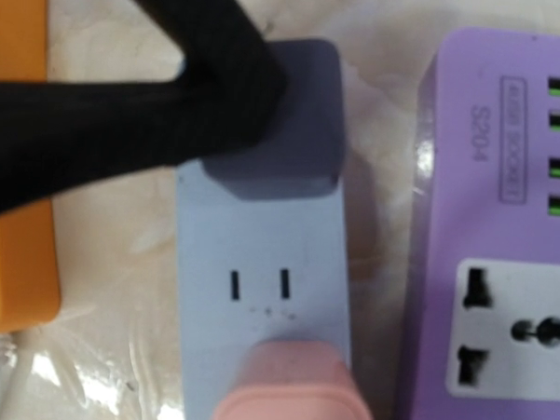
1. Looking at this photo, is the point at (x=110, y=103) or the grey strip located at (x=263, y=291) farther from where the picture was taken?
grey strip located at (x=263, y=291)
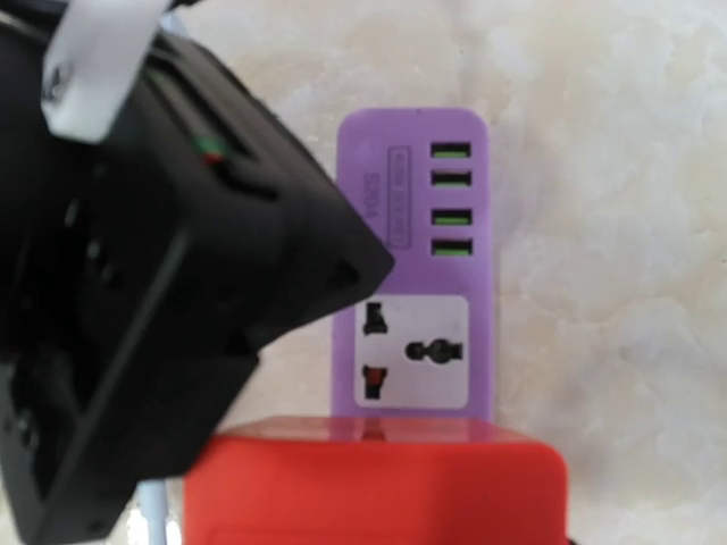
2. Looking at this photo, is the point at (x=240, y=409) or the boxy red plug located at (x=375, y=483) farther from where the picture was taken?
point at (x=240, y=409)
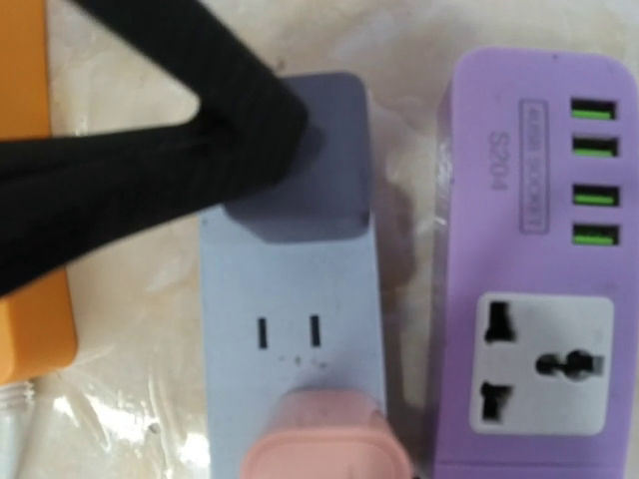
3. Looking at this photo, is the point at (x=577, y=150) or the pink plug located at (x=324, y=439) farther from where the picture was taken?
point at (x=577, y=150)
